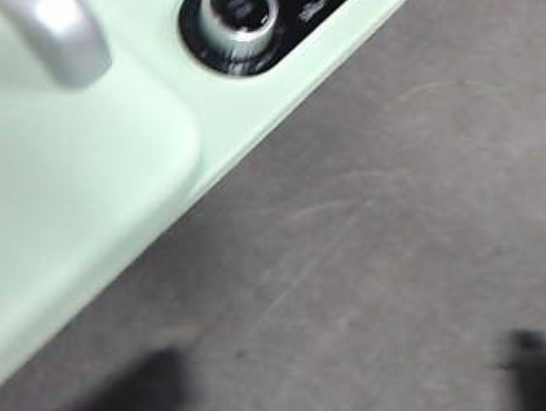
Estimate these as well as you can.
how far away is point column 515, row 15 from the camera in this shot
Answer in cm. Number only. 44.0
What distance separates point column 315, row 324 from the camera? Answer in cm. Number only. 36.9
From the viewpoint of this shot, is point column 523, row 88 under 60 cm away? yes
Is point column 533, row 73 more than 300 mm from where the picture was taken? yes
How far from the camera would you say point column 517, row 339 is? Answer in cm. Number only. 38.3
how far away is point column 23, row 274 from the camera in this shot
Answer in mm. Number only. 271
